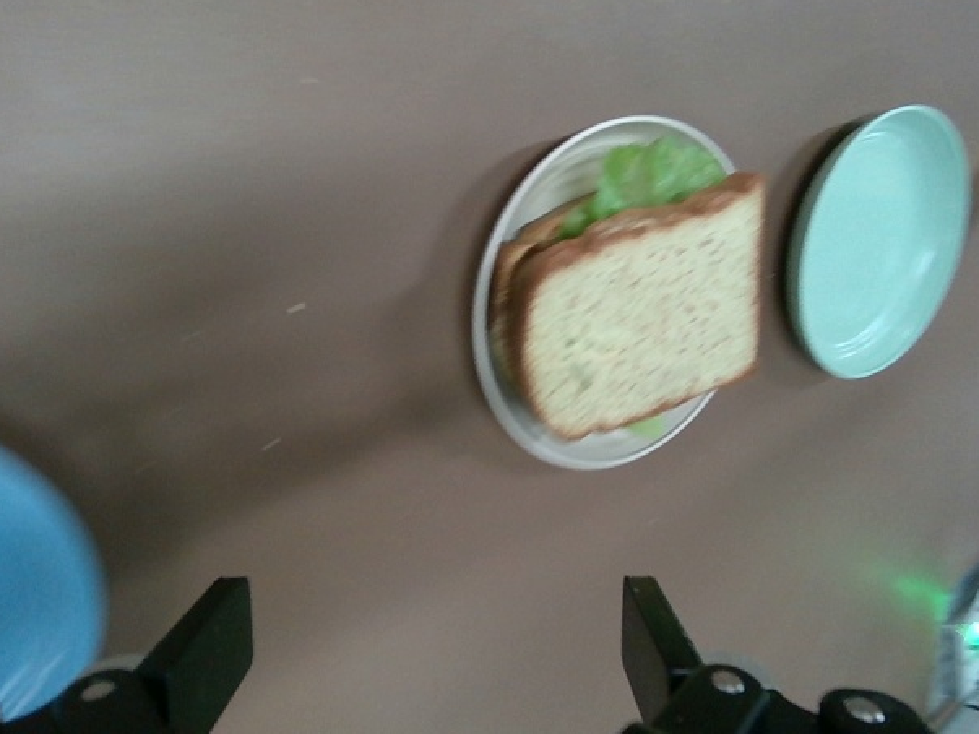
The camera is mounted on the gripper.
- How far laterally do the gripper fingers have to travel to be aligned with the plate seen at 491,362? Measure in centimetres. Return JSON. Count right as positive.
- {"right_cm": 1.6}
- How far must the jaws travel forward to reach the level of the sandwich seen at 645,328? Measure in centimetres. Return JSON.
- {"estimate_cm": 18.3}
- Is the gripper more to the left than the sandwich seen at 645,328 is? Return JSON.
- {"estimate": true}
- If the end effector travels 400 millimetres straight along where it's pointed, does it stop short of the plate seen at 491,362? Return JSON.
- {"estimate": false}
